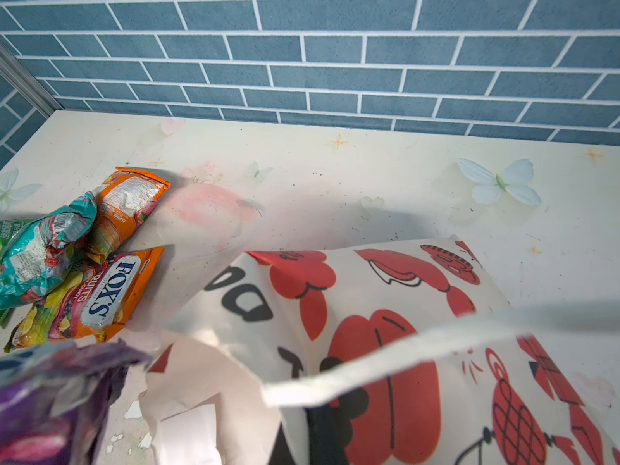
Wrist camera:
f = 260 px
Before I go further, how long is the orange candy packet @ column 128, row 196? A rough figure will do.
5 inches
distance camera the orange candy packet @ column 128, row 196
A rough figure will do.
15 inches
